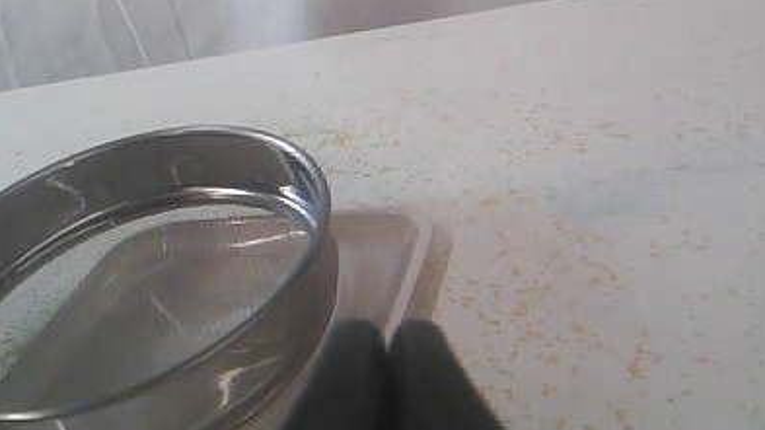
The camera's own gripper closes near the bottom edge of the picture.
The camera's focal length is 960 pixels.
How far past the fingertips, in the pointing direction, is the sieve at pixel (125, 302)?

roughly 342 millimetres

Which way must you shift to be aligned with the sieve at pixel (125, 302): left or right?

left

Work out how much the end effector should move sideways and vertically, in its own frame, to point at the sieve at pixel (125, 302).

124 millimetres left / 181 millimetres down

